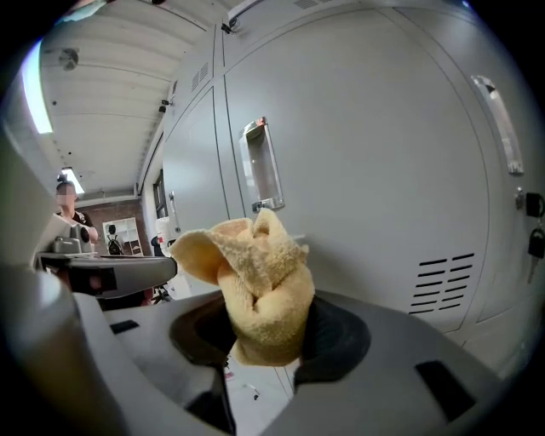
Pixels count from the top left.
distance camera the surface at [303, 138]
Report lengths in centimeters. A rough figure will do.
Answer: 11
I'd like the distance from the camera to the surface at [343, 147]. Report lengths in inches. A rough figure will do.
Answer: 4
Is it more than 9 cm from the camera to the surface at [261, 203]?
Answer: yes
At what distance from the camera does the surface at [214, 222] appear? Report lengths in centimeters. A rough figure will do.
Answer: 19
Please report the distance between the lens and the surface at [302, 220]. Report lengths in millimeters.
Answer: 120
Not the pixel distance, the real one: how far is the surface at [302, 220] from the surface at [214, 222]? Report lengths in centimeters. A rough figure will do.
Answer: 14
